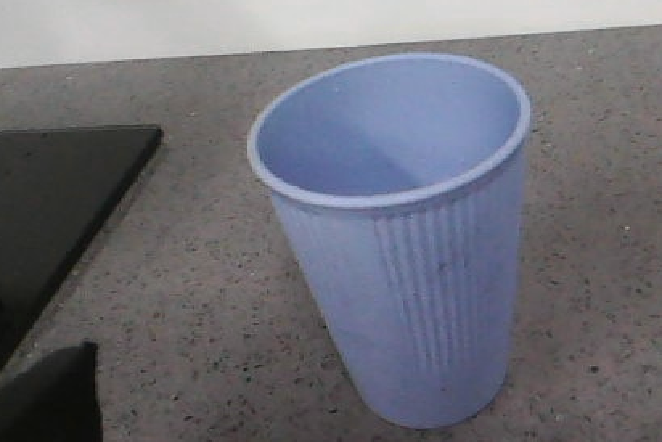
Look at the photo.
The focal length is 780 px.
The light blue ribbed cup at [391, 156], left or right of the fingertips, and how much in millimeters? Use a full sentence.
Compared with the fingertips, the light blue ribbed cup sits off to the side by 4 mm left.

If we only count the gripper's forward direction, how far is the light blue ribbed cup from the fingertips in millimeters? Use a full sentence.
The remaining forward travel before the fingers are even with the light blue ribbed cup is 158 mm.

